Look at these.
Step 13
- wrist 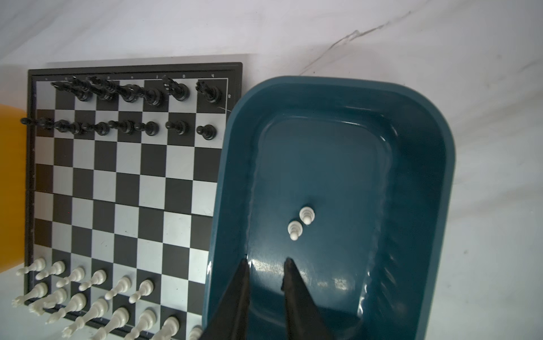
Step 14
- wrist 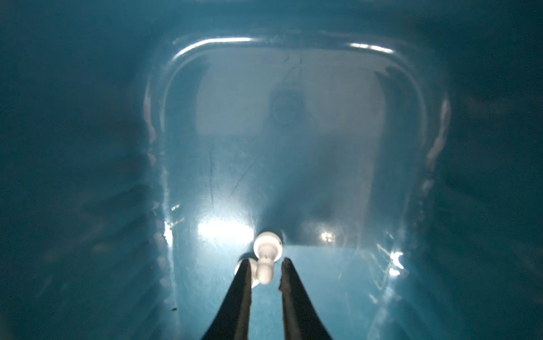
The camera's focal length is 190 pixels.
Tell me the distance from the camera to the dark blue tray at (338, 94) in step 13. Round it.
The dark blue tray at (338, 94) in step 13 sits about 15 cm away.
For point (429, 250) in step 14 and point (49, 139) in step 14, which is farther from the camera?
That's point (429, 250) in step 14.
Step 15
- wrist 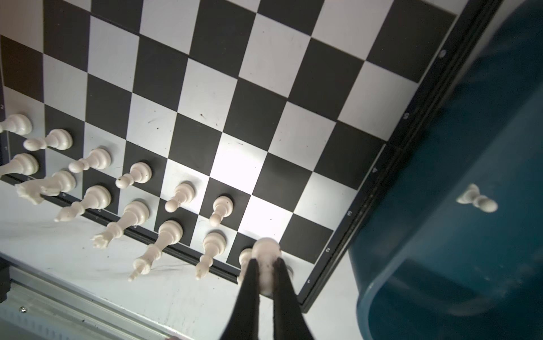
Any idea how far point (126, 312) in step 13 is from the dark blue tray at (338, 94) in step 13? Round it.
33 cm or so.
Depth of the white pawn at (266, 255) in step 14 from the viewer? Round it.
That's 10 cm.
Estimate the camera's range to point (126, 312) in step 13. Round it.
About 24 cm.
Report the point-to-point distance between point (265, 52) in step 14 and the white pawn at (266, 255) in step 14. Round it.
Somewhere around 9 cm.
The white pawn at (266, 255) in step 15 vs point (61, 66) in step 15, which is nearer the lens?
The white pawn at (266, 255) in step 15 is nearer.
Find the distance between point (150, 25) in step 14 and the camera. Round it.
It's 7 cm away.
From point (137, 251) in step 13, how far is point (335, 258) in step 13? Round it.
I get 23 cm.
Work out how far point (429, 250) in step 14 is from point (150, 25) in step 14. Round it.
That's roughly 15 cm.
